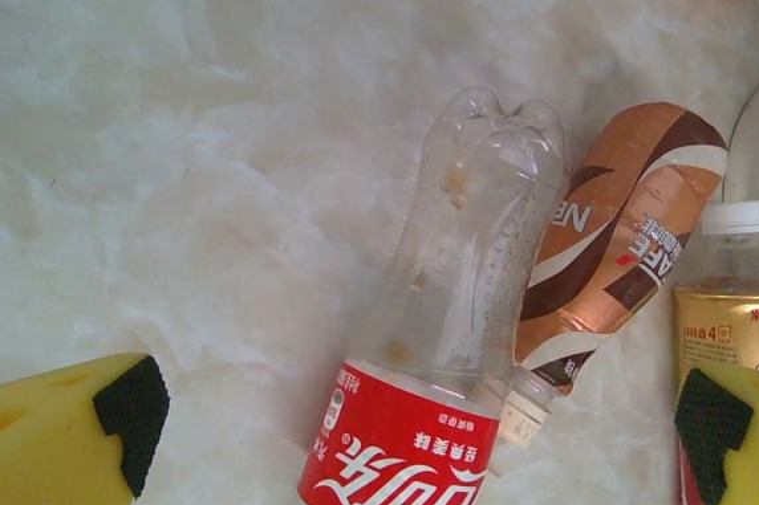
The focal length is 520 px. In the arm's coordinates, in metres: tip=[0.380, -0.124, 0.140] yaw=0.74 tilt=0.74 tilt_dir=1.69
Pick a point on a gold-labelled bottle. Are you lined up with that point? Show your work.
Gold-labelled bottle: at (747, 312)
Spot straight below the gripper: (269, 315)
Offset right in the image: about 0.215 m
Offset up in the image: about -0.002 m
Image right, in the arm's axes = (cos(yaw), sin(yaw)) = (cos(0.74), sin(0.74)) = (0.738, 0.674)
Image up, in the arm's axes = (-sin(yaw), cos(yaw)) = (-0.674, 0.738)
Move = offset right * image right + offset up * image up = 0.215 * (0.738, 0.674) + (-0.002) * (-0.674, 0.738) = (0.160, 0.143) m
Target = tip + move = (0.380, -0.124) + (0.160, 0.143) = (0.540, 0.019) m
Distance to move = sqrt(0.160^2 + 0.143^2) = 0.215 m
Lined up (within 0.02 m)? 0.215 >= 0.02, so no
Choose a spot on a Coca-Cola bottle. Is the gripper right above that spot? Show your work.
Coca-Cola bottle: at (408, 431)
Spot straight below the gripper: (269, 315)
Offset right in the image: about 0.032 m
Offset up in the image: about -0.032 m
Image right, in the arm's axes = (cos(yaw), sin(yaw)) = (cos(0.74), sin(0.74)) = (0.738, 0.674)
Image up, in the arm's axes = (-sin(yaw), cos(yaw)) = (-0.674, 0.738)
Move = offset right * image right + offset up * image up = 0.032 * (0.738, 0.674) + (-0.032) * (-0.674, 0.738) = (0.045, -0.002) m
Target = tip + move = (0.380, -0.124) + (0.045, -0.002) = (0.425, -0.126) m
Distance to move = sqrt(0.045^2 + (-0.002)^2) = 0.045 m
Lined up (within 0.02 m)? 0.045 >= 0.02, so no
